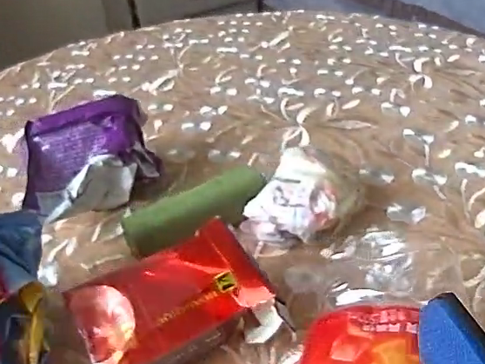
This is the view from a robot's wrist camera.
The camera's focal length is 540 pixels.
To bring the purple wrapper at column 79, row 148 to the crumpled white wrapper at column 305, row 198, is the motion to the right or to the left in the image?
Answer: Right
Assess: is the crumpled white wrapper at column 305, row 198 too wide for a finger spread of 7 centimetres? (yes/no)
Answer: No
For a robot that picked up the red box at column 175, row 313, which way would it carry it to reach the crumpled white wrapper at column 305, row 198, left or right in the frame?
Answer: Right
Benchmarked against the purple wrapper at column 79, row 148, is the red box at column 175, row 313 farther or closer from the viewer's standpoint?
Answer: Closer
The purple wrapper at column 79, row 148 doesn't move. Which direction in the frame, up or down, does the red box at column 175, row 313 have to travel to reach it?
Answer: Up
